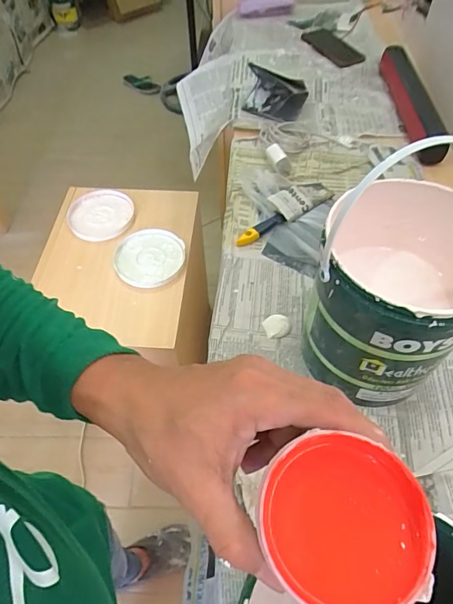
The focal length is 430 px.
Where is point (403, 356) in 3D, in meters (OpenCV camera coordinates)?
(0.173, 0.053, 0.419)

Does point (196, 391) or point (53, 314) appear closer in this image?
point (196, 391)

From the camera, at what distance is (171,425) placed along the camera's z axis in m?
0.231

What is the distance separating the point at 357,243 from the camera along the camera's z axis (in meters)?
0.529

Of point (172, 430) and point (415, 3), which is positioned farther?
point (415, 3)

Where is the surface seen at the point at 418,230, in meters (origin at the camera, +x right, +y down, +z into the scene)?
(0.217, -0.081, 0.485)

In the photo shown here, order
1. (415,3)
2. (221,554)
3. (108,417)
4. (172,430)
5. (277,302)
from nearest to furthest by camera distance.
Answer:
1. (221,554)
2. (172,430)
3. (108,417)
4. (277,302)
5. (415,3)

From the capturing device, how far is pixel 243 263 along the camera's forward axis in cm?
66.6

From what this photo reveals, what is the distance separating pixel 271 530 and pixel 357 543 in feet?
0.132

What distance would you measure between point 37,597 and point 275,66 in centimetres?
109.8

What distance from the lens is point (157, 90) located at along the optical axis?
102.60 inches

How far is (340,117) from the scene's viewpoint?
882mm

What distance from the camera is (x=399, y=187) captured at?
452 mm

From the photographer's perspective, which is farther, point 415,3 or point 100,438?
point 100,438

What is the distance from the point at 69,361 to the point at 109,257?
844 mm

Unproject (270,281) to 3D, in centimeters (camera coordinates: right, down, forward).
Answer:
(6.6, -3.1, 64.9)

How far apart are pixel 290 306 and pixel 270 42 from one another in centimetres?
75.3

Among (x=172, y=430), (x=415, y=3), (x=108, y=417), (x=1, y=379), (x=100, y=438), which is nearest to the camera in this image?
(x=172, y=430)

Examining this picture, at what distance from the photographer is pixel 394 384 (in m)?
0.471

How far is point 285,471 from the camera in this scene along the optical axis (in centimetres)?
21.5

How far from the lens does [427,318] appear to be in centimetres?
35.9

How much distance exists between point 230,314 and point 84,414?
35.7cm

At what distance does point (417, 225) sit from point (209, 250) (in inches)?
61.26
